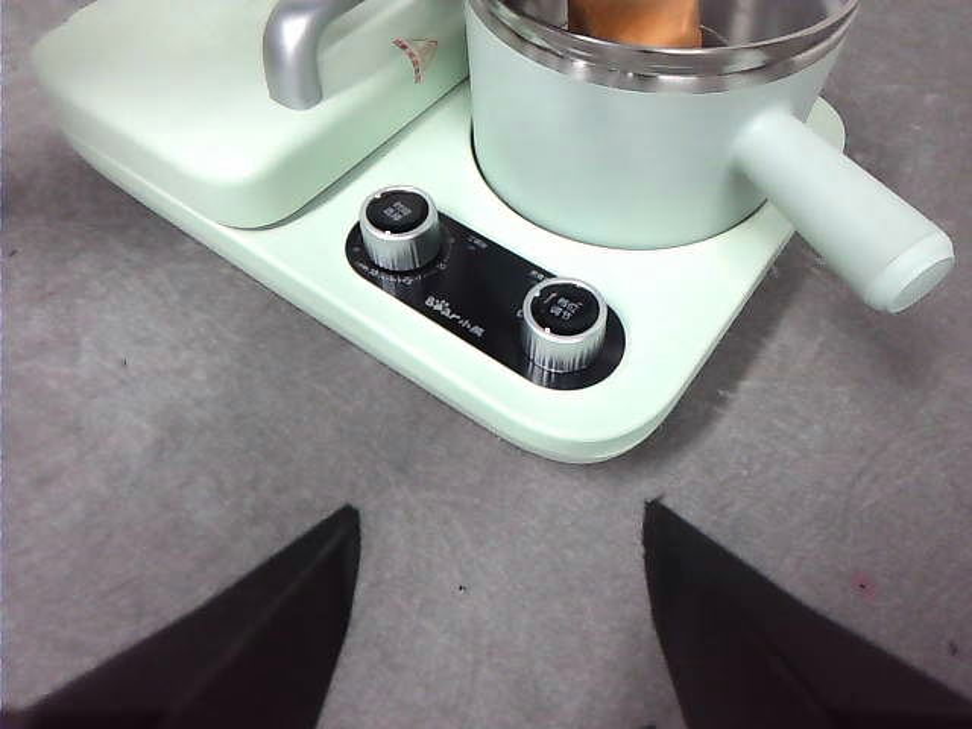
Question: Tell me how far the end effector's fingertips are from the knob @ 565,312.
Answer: ~15.1 centimeters

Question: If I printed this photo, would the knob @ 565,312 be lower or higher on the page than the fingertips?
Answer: higher

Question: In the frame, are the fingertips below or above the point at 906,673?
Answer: above

